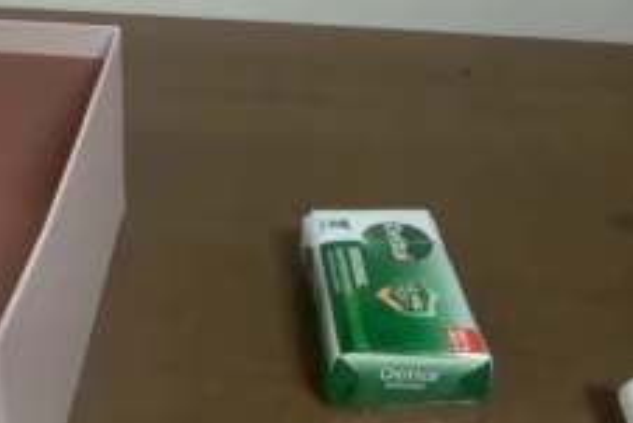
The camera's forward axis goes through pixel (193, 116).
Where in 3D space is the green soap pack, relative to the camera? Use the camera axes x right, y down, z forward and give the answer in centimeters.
(7.3, 7.8, 31.5)
